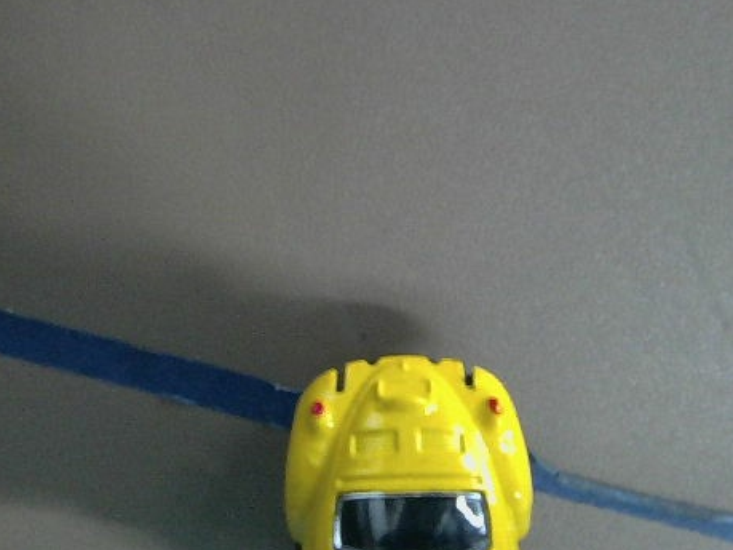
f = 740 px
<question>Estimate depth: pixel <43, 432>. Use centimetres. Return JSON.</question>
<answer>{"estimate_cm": 16.9}</answer>
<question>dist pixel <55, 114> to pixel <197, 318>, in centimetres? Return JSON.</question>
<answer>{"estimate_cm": 5.3}</answer>
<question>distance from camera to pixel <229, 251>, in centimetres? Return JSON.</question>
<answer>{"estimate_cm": 16.1}</answer>
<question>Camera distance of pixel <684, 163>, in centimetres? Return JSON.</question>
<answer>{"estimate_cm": 15.9}</answer>
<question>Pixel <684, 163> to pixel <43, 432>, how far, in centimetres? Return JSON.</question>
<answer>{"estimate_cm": 15.4}</answer>
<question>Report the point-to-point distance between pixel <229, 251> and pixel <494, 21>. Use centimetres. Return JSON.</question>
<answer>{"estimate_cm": 7.4}</answer>
